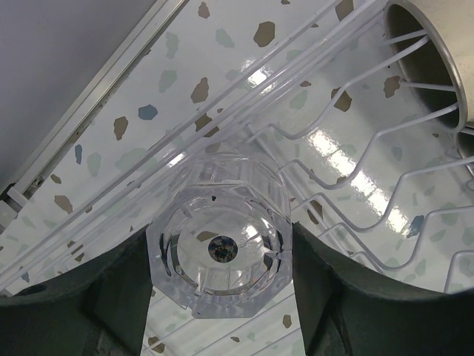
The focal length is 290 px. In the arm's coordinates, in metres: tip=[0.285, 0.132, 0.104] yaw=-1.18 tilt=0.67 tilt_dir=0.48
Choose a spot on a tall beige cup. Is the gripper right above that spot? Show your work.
Tall beige cup: at (445, 59)
Spot straight below the gripper: (225, 228)
Offset right in the picture ≈ 0.095 m
Offset up in the picture ≈ 0.079 m
Picture right, in the arm's axes = (cos(yaw), sin(yaw)) = (cos(-1.18), sin(-1.18)) = (0.381, -0.925)
Picture up, in the arm's axes = (-sin(yaw), cos(yaw)) = (0.925, 0.381)
Move = offset right × picture right + offset up × picture up = 0.095 × (0.381, -0.925) + 0.079 × (0.925, 0.381) = (0.109, -0.058) m
New position = tip + move = (0.285, 0.132) + (0.109, -0.058) = (0.394, 0.074) m
Distance to move = √(0.109² + (-0.058)²) = 0.123 m
Lined up (within 0.02 m)? 0.123 ≥ 0.02, so no
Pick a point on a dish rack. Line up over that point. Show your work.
Dish rack: at (381, 183)
Spot straight below the gripper: (225, 228)
Offset right in the picture ≈ 0.116 m
Offset up in the picture ≈ 0.008 m
Picture right, in the arm's axes = (cos(yaw), sin(yaw)) = (cos(-1.18), sin(-1.18)) = (0.381, -0.925)
Picture up, in the arm's axes = (-sin(yaw), cos(yaw)) = (0.925, 0.381)
Move = offset right × picture right + offset up × picture up = 0.116 × (0.381, -0.925) + 0.008 × (0.925, 0.381) = (0.052, -0.104) m
New position = tip + move = (0.285, 0.132) + (0.052, -0.104) = (0.337, 0.028) m
Distance to move = √(0.052² + (-0.104)²) = 0.116 m
Lined up already (within 0.02 m)? 0.116 ≥ 0.02, so no
